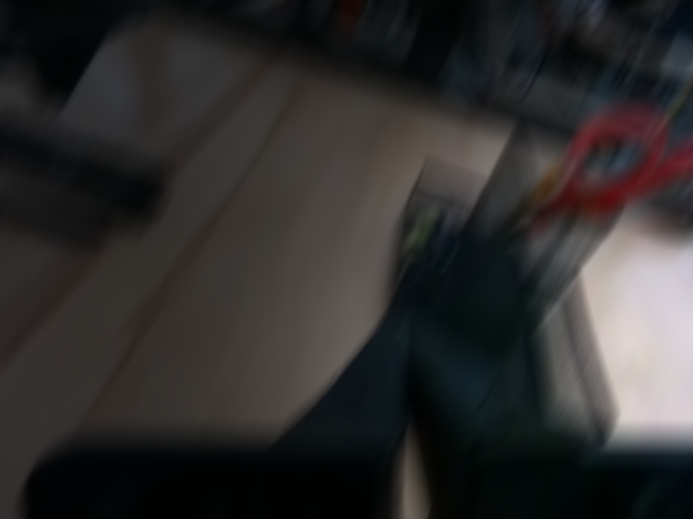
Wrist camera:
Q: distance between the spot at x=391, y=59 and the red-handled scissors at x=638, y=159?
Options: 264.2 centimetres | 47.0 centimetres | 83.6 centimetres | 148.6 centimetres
47.0 centimetres
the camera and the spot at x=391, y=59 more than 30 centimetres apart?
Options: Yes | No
Yes
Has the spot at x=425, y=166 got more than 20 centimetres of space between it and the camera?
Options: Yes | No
Yes
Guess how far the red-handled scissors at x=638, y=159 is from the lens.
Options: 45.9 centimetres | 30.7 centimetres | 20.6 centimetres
20.6 centimetres
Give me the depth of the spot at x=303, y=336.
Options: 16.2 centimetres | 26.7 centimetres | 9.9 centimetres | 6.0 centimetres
26.7 centimetres
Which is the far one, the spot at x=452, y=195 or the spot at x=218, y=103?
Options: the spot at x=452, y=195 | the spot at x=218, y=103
the spot at x=218, y=103
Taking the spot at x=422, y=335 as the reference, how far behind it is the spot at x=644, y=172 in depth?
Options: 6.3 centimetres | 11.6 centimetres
11.6 centimetres
